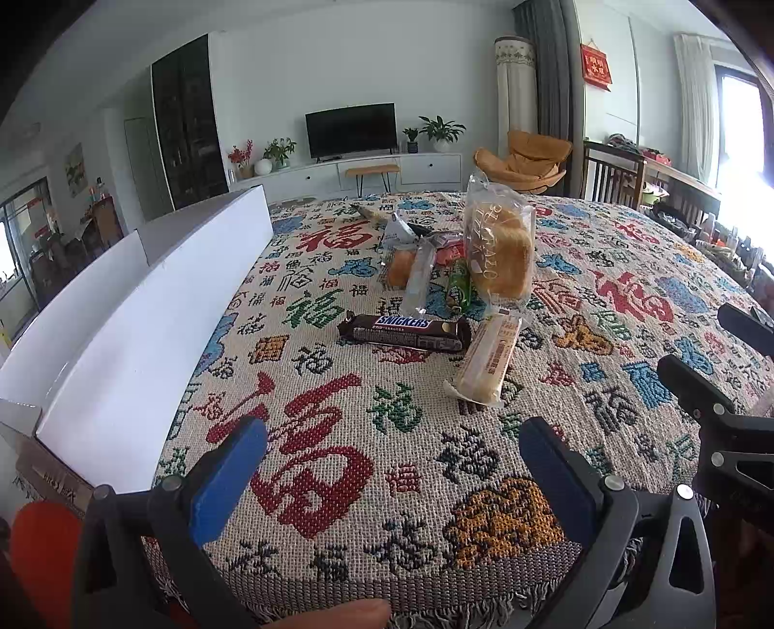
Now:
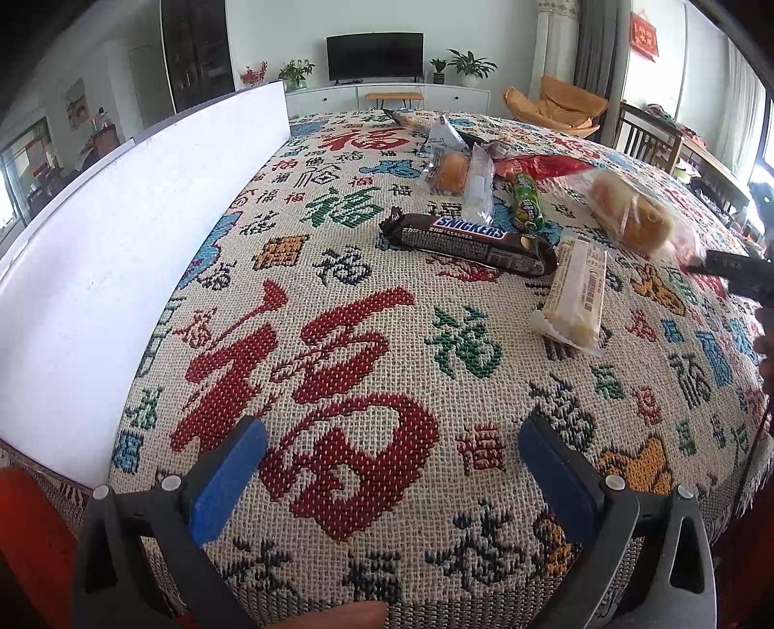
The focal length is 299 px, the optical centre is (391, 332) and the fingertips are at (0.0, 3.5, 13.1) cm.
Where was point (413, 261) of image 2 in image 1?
[363, 353]
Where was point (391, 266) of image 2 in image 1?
[346, 358]
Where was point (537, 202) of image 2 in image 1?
[465, 286]
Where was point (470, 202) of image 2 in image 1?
[406, 298]
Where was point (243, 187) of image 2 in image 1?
[237, 289]
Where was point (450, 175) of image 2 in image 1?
[397, 272]
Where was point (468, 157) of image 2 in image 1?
[415, 250]
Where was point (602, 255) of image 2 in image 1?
[516, 323]
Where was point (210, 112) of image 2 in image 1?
[205, 229]
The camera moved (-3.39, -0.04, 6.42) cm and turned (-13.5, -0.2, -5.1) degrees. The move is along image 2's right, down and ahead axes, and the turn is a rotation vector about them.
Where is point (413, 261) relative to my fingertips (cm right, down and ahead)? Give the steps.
In image 1: (363, 353)
Lens distortion: small
Without the rotation = (363, 353) rotated by (13.5, 0.2, 5.1) degrees = (365, 280)
Parallax in x = 365 - 413 = -48 px
Pixels from centre = 365 - 391 = -26 px
Depth = (focal length * move right - pixels from centre * move ahead) / parallax = (299 * (-3.39) - (-26) * 6.42) / (-48) = (-1013.61 - (-166.92)) / (-48) = -846.69 / (-48) = 17.6 cm
Right of the camera ~ 1.4 cm
Down from the camera ~ -4.3 cm
From the fingertips = (right, down, depth) - fingertips = (1.4, -4.3, 17.6) - (0.0, 3.5, 13.1) = (1.4, -7.8, 4.5) cm
Is that point where the fingertips would close? no
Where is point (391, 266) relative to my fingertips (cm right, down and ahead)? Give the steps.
In image 1: (346, 358)
Lens distortion: small
Without the rotation = (346, 358) rotated by (13.5, 0.2, 5.1) degrees = (348, 283)
Parallax in x = 348 - 391 = -43 px
Pixels from centre = 348 - 391 = -43 px
Depth = (focal length * move right - pixels from centre * move ahead) / parallax = (299 * (-3.39) - (-43) * 6.42) / (-43) = (-1013.61 - (-276.06)) / (-43) = -737.55 / (-43) = 17.2 cm
Right of the camera = (x - centre x) * depth / focal length = (391 - 391) * 17.2 / 299 = 0.0 cm
Down from the camera = (y - centre y) * depth / focal length = (266 - 332) * 17.2 / 299 = -3.8 cm
From the fingertips = (right, down, depth) - fingertips = (0.0, -3.8, 17.2) - (0.0, 3.5, 13.1) = (0.0, -7.3, 4.1) cm
Is that point where the fingertips would close? no
